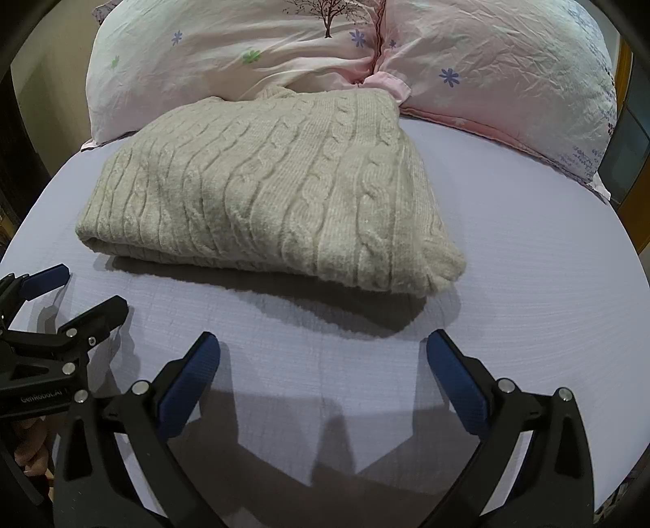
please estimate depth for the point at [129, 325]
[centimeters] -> Close to 11.8 cm.
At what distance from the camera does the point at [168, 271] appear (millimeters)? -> It's about 141 mm away.
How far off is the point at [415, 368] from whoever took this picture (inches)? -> Around 4.3 in.
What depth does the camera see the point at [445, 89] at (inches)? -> I'd estimate 8.7 in.
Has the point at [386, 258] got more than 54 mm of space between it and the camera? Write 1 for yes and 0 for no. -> 1
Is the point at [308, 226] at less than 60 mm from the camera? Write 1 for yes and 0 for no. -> 0
